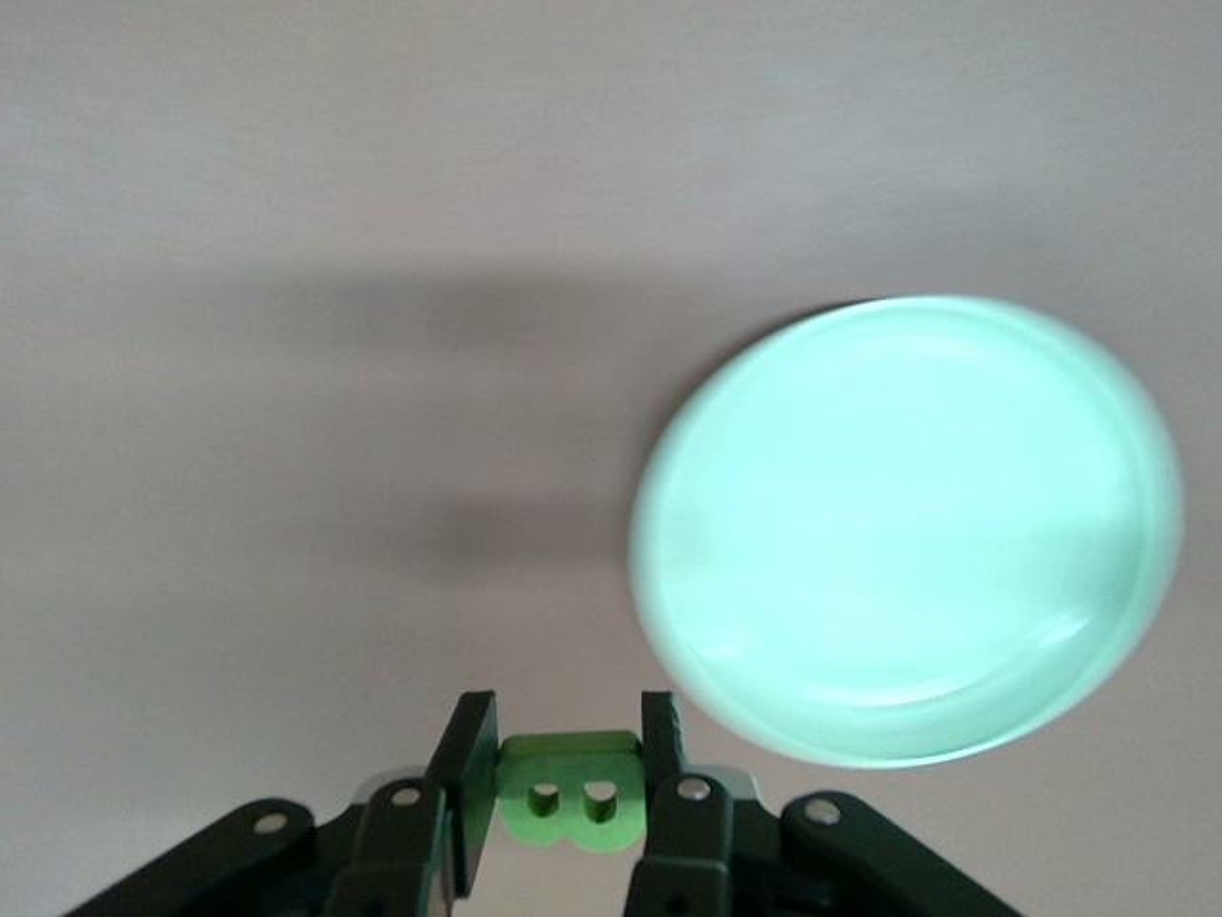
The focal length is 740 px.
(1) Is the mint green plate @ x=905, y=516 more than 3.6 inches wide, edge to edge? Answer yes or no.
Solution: yes
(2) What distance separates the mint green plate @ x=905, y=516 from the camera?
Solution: 11.9 inches
